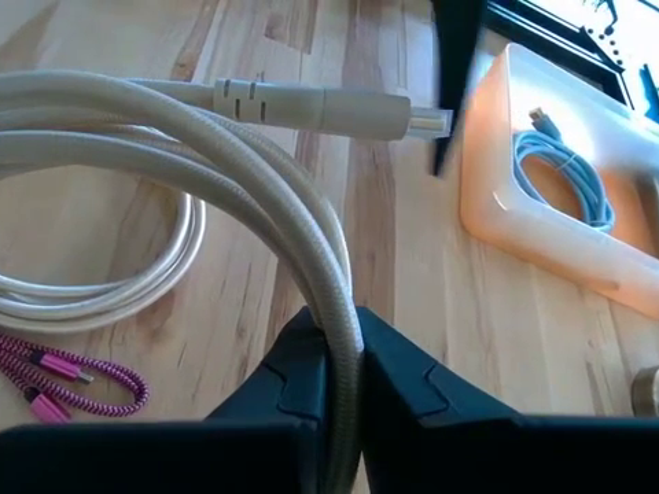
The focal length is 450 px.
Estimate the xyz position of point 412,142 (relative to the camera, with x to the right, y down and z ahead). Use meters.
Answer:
(0.075, -0.095, 0.409)

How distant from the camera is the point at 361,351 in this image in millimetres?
81

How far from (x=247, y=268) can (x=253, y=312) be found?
1.16 inches

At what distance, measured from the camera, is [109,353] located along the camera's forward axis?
228mm

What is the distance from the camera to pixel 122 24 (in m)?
0.330

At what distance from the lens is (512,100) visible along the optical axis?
46.3 cm

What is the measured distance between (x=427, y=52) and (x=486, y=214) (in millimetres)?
224

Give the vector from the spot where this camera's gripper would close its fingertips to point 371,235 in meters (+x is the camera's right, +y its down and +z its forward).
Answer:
(0.028, -0.028, 0.230)

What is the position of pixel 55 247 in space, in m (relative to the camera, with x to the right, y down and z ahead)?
(-0.155, 0.000, 0.239)

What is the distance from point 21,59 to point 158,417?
9.87 inches

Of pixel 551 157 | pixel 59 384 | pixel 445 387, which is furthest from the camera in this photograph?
pixel 551 157

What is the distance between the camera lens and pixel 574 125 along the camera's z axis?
478mm

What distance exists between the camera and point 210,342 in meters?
0.253

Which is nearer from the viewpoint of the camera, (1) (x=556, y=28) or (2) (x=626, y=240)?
(2) (x=626, y=240)

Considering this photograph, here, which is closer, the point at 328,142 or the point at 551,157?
the point at 328,142

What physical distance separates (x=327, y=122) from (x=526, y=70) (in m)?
0.415

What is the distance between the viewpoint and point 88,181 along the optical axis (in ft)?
0.866

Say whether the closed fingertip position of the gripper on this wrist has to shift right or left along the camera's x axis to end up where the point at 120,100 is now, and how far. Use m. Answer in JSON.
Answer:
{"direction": "left", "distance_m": 0.041}

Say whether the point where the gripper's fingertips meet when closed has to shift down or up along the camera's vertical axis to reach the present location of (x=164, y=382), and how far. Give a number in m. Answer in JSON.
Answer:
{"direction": "down", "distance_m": 0.054}

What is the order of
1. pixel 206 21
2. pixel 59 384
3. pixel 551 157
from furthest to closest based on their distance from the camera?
pixel 551 157
pixel 206 21
pixel 59 384

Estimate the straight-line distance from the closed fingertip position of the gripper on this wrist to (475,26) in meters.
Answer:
0.093

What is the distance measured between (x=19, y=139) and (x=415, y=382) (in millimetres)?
83

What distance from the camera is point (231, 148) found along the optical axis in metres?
0.080

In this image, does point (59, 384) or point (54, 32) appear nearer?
point (59, 384)

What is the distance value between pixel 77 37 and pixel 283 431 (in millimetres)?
366

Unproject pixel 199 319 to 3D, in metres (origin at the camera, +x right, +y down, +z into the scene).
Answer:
(-0.077, 0.043, 0.257)

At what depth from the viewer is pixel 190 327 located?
25.2cm
